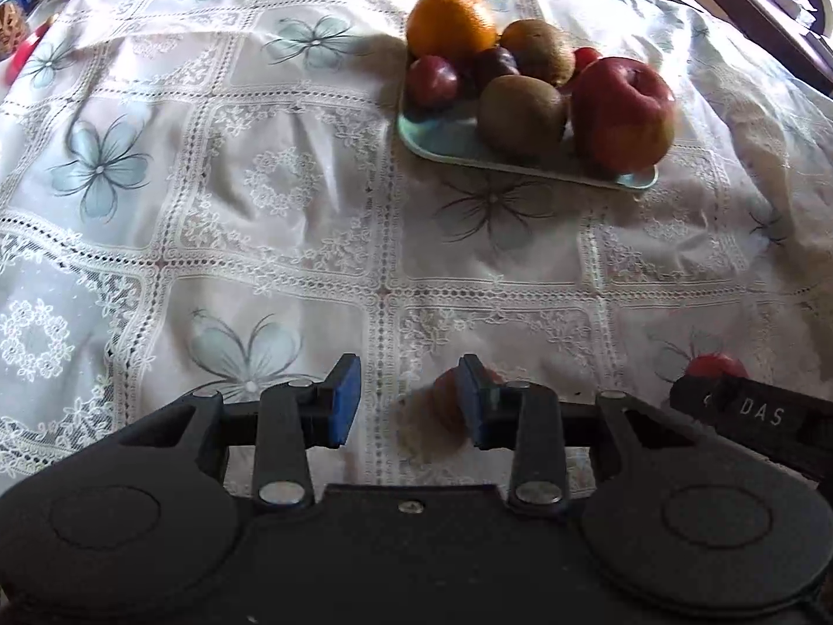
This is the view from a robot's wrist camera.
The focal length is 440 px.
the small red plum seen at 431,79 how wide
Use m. Just about 0.036 m.
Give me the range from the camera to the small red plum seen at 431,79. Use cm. Approximately 26.7 cm.
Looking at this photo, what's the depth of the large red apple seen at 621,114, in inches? Looks like 9.1 in.
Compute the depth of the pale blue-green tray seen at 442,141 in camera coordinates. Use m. Maybe 0.272 m.
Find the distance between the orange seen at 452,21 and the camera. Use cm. Somewhere near 26.7 cm.
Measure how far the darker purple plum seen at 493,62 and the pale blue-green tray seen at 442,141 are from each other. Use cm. Estimated: 6.8 cm.
